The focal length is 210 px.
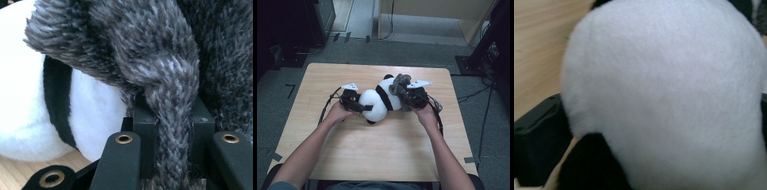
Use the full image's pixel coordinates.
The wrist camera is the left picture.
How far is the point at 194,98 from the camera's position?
8.0 centimetres

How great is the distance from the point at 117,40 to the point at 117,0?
0.01 m

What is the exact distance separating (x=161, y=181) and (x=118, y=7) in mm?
66

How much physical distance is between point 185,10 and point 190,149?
0.06 metres

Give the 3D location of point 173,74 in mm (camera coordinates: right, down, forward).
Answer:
(17, -8, 74)

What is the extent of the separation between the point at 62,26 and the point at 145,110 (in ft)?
0.14

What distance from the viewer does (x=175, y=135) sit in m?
0.07

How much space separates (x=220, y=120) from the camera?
0.300ft

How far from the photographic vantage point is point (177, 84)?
7.5cm

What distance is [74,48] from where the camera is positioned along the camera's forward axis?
8.1cm

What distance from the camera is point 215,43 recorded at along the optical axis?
0.08 metres

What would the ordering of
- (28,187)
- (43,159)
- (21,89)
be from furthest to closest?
1. (43,159)
2. (21,89)
3. (28,187)

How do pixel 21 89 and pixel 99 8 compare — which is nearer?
pixel 99 8

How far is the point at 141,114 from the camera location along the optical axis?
80 mm

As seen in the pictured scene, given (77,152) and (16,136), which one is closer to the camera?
(16,136)

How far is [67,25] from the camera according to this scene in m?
0.08

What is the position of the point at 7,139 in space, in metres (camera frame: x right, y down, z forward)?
(-0.098, 0.037, 0.179)
